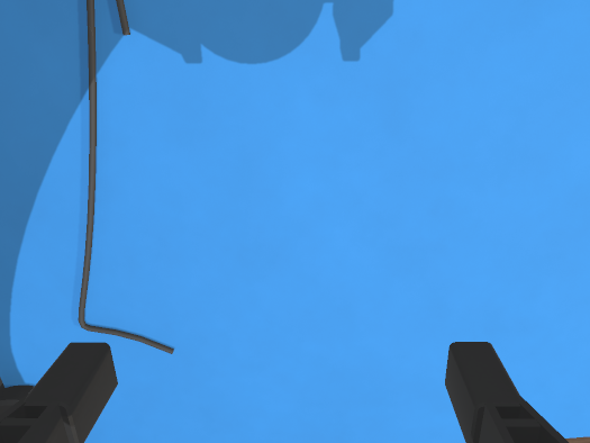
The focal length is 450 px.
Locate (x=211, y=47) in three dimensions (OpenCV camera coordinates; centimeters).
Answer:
(-5.4, -11.3, 29.1)

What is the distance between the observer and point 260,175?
1.058 ft

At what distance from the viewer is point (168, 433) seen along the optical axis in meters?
0.417

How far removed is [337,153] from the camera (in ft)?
1.031

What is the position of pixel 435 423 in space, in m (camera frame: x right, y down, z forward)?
(0.127, 0.181, 0.403)

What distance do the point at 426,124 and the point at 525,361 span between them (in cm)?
22.4

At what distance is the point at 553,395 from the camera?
0.387 m

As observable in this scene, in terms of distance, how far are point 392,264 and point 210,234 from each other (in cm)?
14.2

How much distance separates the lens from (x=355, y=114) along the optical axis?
0.996 feet

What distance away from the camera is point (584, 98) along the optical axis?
0.293 meters

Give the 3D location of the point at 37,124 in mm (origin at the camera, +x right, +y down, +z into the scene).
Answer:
(-177, -67, 315)

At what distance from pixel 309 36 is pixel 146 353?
28.4 cm

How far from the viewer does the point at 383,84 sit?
11.63 inches

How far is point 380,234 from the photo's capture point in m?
0.336

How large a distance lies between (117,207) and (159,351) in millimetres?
129

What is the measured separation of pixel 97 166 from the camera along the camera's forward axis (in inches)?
12.79
